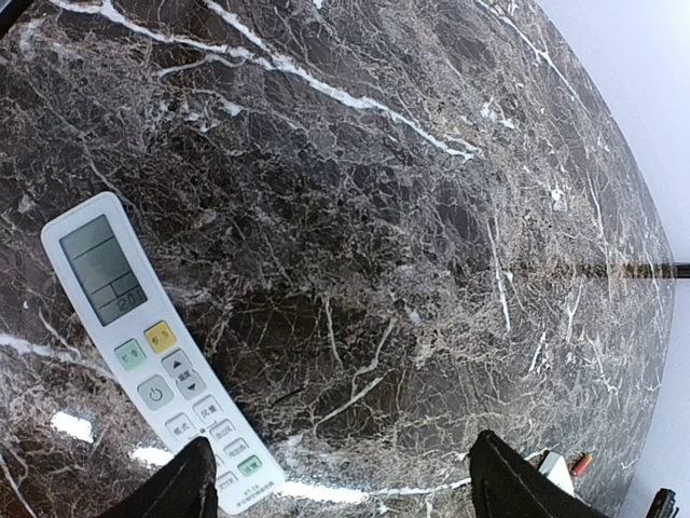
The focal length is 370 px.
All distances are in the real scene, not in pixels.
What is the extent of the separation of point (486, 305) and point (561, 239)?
130mm

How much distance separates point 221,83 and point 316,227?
0.282 ft

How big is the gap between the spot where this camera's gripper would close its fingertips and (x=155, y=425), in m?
0.082

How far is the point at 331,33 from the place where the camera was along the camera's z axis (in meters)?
0.189

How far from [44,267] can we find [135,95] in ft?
0.280

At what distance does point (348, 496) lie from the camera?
0.620 feet

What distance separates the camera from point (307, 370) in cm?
17.9

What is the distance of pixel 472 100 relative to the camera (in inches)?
9.64

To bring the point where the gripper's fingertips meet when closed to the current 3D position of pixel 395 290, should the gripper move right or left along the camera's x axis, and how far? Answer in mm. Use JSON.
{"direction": "right", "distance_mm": 31}

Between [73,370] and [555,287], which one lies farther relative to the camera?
[555,287]

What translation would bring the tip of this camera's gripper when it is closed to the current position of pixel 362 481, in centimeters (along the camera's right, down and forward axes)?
(1.4, 7.8, 10.1)

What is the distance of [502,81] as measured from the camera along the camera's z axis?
26.7cm

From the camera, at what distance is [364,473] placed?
194 mm

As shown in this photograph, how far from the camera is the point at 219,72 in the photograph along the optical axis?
0.159 meters

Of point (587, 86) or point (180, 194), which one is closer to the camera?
point (180, 194)

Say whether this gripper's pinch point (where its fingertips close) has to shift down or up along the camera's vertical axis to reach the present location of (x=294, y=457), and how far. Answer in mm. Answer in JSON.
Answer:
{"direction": "down", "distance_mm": 49}

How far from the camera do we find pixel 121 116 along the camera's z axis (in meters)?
0.137

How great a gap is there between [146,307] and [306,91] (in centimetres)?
13.2

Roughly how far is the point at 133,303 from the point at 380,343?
12.9 cm

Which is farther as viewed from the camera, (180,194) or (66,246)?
(180,194)

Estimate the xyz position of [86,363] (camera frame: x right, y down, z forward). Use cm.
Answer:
(-10.6, 4.4, 12.9)

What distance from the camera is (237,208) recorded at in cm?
16.4

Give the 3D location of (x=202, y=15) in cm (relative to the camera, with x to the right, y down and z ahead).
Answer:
(-6.9, -12.5, 15.3)

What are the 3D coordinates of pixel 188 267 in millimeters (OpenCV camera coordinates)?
(-64, 3, 153)

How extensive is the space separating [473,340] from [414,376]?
0.056 metres

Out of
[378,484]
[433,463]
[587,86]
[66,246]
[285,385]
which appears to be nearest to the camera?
[66,246]

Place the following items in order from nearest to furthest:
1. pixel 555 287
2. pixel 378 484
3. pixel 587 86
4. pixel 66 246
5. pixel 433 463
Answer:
pixel 66 246
pixel 378 484
pixel 433 463
pixel 555 287
pixel 587 86
